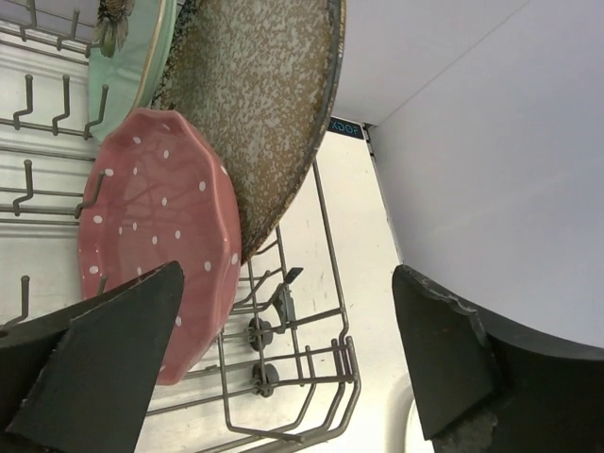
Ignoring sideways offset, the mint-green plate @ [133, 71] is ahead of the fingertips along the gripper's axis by 21.4cm.
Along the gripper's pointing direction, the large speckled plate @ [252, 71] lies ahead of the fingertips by 17.8cm.
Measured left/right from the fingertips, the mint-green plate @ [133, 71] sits 13.6cm left.
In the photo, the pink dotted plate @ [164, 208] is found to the left of the gripper.
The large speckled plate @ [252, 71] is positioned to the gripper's left.
